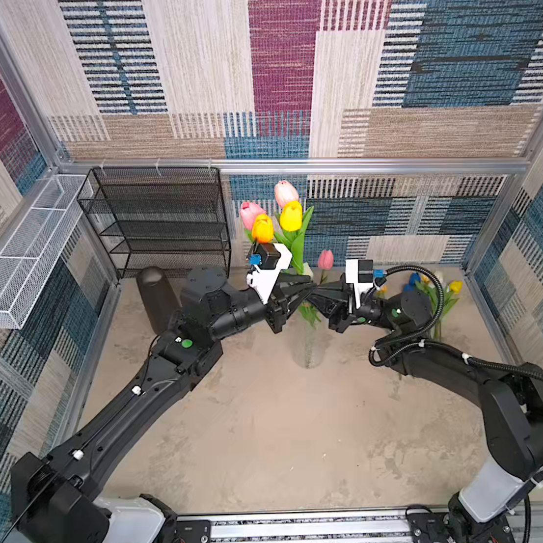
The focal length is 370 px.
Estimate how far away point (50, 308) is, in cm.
92.4
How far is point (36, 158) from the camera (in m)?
0.900
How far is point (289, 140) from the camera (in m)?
0.944
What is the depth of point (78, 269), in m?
1.066
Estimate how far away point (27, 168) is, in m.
0.859
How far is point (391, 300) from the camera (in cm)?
66.7
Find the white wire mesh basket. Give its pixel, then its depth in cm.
(2, 295), 71.3 cm
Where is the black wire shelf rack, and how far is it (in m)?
(172, 220), 1.130 m
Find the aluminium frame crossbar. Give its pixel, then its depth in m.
(515, 166), 0.992 m
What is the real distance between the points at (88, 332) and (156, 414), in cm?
74.3
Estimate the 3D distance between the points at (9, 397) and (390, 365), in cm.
78.3
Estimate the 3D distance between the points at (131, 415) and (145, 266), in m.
0.555
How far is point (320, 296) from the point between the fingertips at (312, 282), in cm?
4.6
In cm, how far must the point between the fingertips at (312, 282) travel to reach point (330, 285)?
5.3
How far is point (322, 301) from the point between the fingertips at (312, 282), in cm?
8.4
